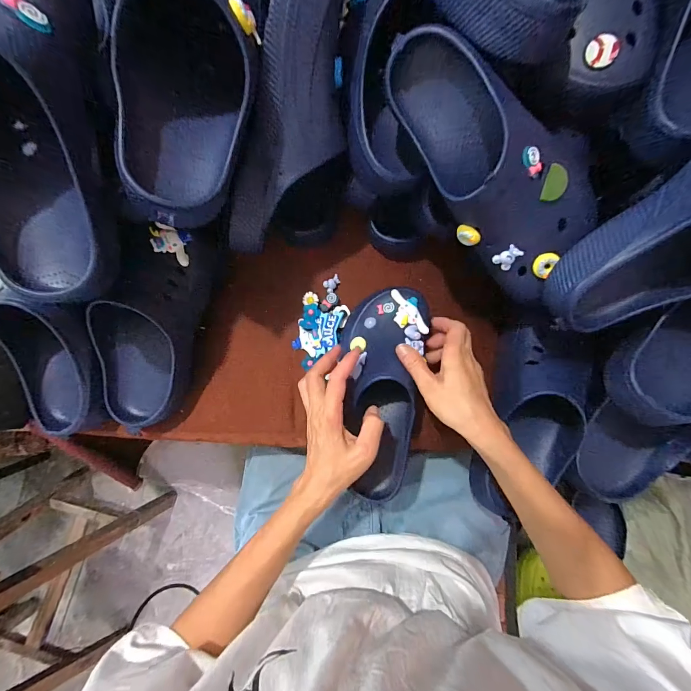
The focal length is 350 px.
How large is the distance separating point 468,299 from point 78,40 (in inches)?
18.39

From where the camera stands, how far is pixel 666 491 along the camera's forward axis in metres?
0.817

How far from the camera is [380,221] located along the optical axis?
0.466 metres

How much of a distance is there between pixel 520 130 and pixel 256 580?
494 mm

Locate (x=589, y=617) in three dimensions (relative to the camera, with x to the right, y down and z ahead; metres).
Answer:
(0.214, 0.239, 0.307)

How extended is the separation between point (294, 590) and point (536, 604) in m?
0.273

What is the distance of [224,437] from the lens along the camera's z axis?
1.527 ft

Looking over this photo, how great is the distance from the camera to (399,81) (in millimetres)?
337

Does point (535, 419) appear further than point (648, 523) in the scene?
No

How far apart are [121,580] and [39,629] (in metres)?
0.217

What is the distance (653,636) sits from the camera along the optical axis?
28.6 centimetres

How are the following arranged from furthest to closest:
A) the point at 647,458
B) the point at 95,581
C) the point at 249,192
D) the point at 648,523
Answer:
the point at 95,581 > the point at 648,523 > the point at 647,458 > the point at 249,192

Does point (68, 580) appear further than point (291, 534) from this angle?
Yes

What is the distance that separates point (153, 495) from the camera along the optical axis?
41.21 inches

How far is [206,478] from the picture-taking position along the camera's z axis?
42.78 inches

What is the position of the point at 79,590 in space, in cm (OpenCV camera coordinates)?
(-78.5, 72.1, 102.9)

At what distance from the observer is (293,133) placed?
0.346m

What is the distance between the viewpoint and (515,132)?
315mm

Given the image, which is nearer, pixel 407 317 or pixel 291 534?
pixel 291 534

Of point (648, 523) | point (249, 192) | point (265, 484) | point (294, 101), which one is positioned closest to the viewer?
point (294, 101)

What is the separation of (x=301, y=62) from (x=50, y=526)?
4.827 ft

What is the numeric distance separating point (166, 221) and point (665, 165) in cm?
46.4

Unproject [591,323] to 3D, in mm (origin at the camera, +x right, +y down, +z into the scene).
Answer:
(250, -23, 356)
